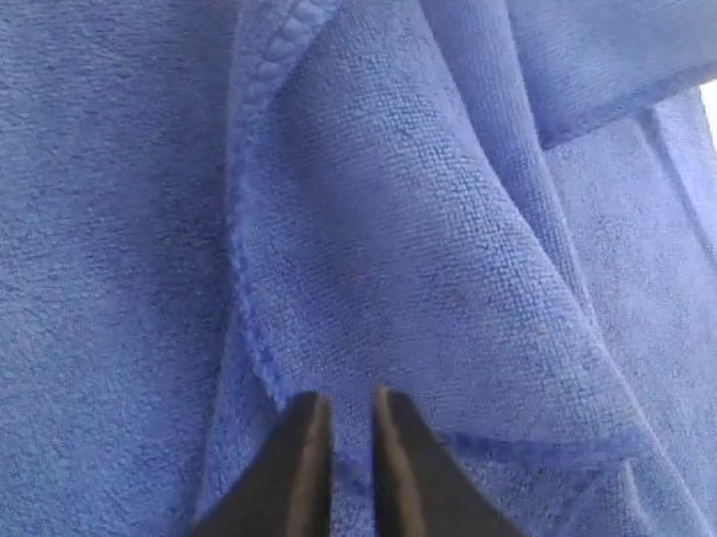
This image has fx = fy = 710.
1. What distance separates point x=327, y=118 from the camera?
13.4 cm
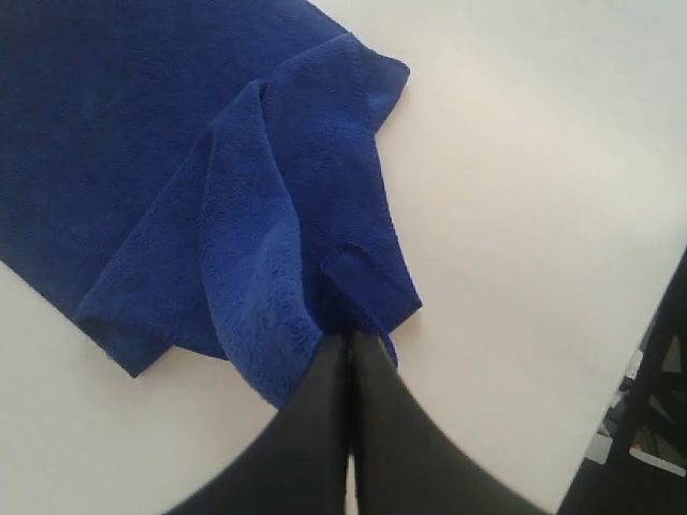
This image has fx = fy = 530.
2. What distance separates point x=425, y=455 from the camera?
7.2 cm
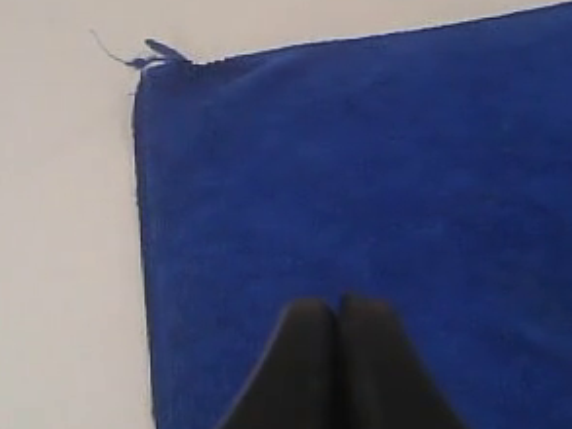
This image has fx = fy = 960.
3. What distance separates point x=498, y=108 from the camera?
43.9 cm
